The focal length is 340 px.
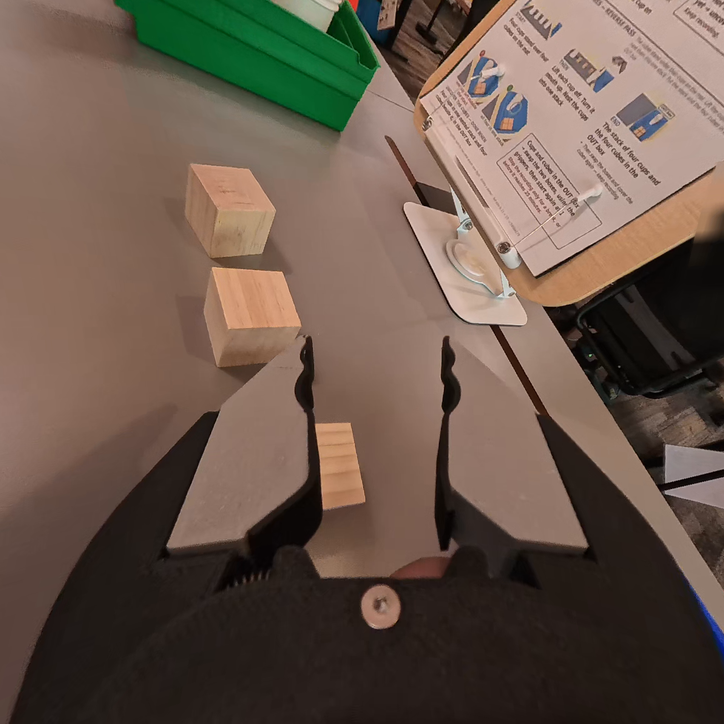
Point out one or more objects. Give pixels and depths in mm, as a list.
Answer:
- grey table [81,184]: 288 mm

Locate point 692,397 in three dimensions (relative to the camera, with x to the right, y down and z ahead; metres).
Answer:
(3.016, 0.331, 2.955)

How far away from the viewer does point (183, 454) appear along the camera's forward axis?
0.081 meters

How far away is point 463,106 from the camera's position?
0.400 m

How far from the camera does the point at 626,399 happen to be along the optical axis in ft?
7.462

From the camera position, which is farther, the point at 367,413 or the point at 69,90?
the point at 69,90

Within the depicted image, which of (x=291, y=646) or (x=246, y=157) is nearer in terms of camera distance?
(x=291, y=646)

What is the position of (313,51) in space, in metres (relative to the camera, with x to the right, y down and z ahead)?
(-0.060, -0.392, 0.449)

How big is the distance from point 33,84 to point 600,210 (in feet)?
1.672

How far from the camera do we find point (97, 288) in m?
0.251

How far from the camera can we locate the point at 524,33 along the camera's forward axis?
0.365 m

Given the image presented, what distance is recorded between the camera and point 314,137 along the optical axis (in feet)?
1.659

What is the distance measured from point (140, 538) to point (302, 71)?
0.578 meters

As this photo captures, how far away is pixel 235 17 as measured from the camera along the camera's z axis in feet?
1.349

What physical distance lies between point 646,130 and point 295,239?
1.097 feet

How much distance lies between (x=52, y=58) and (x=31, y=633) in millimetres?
470

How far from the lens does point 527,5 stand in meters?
0.365

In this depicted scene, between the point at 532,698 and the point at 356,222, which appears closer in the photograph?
the point at 532,698
